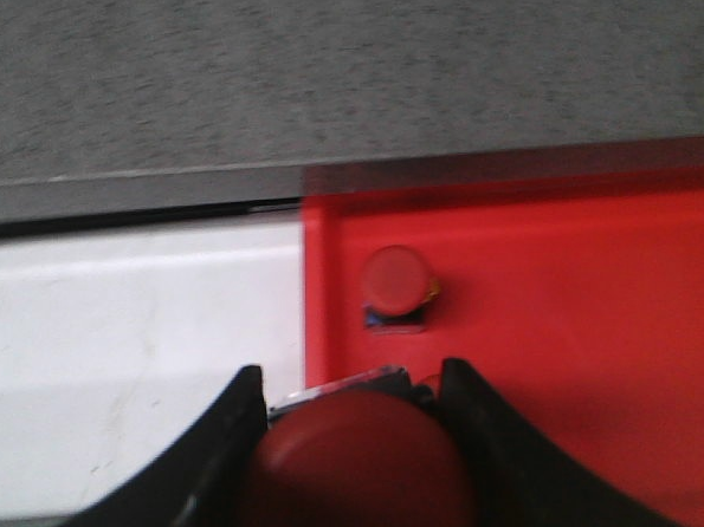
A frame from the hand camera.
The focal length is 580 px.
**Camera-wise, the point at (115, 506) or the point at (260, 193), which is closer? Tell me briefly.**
The point at (115, 506).

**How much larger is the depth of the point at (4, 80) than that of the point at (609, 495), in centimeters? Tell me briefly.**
About 27 cm.

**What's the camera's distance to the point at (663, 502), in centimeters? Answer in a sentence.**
It's 33 cm away.

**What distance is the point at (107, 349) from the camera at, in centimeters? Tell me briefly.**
Depth: 38 cm.

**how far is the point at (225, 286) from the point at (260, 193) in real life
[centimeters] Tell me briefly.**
About 8 cm, straight-line.

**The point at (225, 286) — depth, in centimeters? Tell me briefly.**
Looks like 39 cm.

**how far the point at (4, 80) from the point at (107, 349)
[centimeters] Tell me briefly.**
Around 17 cm, point to point.

